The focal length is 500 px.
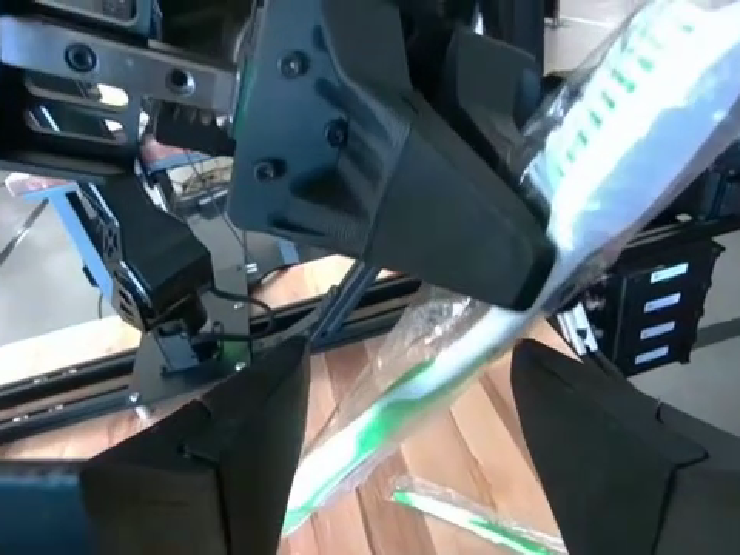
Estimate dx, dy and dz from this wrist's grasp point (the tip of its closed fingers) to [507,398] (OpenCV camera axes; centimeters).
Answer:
(11.1, 8.5, 32.5)

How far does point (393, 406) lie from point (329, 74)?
0.241ft

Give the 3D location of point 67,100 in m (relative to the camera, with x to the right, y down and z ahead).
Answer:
(-0.071, -0.042, 0.116)

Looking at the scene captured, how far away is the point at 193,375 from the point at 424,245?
18.08 inches

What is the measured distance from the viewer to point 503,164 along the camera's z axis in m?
0.097

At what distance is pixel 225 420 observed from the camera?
0.224 feet

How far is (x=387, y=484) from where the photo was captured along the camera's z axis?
0.386 meters

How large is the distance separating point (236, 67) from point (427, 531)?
335 millimetres

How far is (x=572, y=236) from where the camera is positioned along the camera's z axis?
79mm

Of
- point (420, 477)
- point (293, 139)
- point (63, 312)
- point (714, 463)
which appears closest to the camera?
point (714, 463)

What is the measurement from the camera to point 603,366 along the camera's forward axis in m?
0.445

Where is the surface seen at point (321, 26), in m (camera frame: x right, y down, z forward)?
(-0.010, -0.053, 0.105)

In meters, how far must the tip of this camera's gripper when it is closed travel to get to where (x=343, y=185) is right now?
0.044

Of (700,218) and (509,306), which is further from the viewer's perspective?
(700,218)

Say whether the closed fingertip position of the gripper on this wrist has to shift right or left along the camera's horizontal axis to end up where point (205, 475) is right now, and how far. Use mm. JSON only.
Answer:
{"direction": "left", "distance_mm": 27}

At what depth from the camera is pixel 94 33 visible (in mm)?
110

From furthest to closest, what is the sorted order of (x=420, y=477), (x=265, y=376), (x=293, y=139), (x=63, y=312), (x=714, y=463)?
(x=63, y=312), (x=420, y=477), (x=293, y=139), (x=265, y=376), (x=714, y=463)

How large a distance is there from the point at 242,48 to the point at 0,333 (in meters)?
2.512

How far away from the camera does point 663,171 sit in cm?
7.0

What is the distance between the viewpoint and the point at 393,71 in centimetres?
10.5

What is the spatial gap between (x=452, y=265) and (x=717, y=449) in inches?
1.82

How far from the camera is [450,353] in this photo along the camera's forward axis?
101 mm

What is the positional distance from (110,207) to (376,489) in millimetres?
321

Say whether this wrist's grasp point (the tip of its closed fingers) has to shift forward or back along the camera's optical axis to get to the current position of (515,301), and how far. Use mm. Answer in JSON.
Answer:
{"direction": "back", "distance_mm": 25}

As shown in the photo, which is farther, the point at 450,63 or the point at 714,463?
the point at 450,63

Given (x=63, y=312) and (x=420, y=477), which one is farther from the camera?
(x=63, y=312)

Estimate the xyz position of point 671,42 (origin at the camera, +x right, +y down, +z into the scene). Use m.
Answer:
(0.038, -0.030, 0.063)
